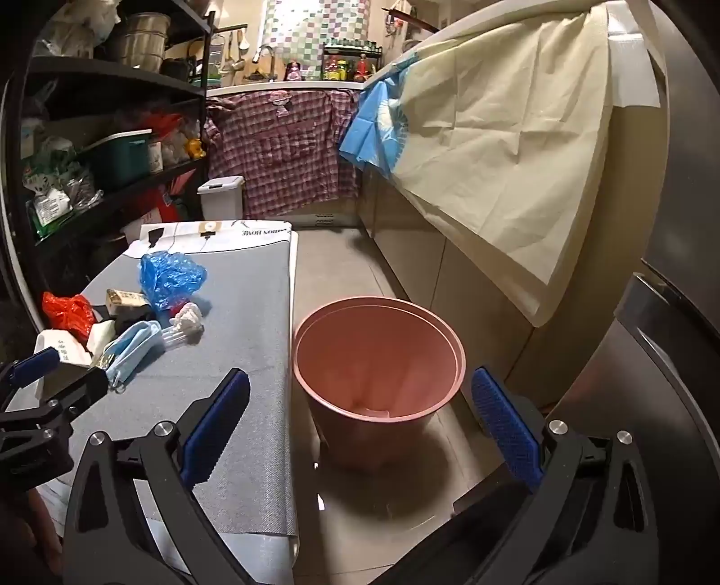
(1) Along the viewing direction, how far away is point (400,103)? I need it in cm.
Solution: ~55cm.
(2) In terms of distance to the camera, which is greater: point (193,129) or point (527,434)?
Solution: Point (193,129).
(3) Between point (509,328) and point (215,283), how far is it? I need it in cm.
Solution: ~48cm.
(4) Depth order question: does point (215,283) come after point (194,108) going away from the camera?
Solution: No.
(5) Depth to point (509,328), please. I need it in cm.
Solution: ~37cm.
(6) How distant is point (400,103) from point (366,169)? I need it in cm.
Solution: ~67cm.
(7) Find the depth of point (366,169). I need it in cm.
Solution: ~121cm.
